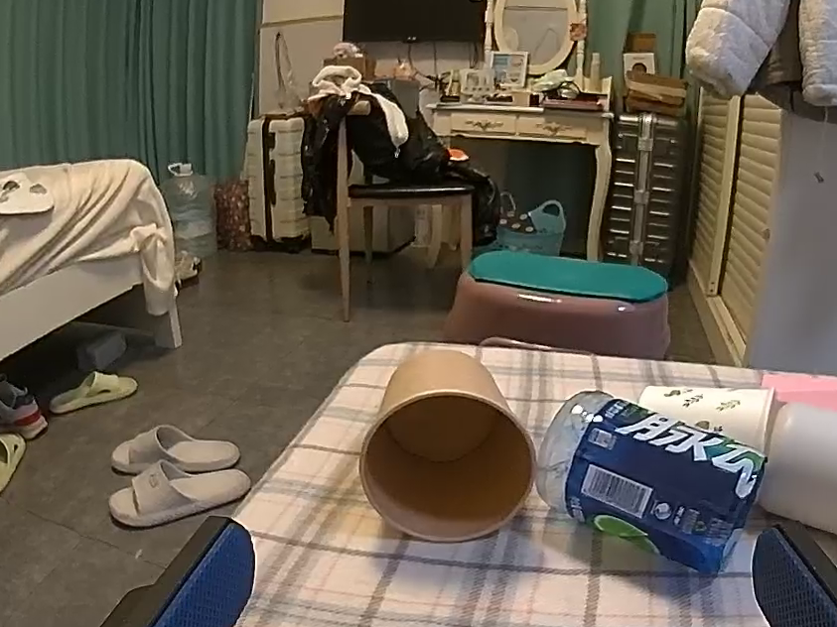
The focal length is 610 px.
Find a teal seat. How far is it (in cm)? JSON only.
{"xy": [626, 283], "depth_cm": 92.2}
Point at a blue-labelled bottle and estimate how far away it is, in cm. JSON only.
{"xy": [626, 470], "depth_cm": 29.1}
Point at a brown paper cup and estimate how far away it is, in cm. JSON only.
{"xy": [444, 461], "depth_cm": 37.9}
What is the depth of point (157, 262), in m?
1.537
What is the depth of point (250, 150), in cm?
264.1
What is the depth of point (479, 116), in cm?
236.9
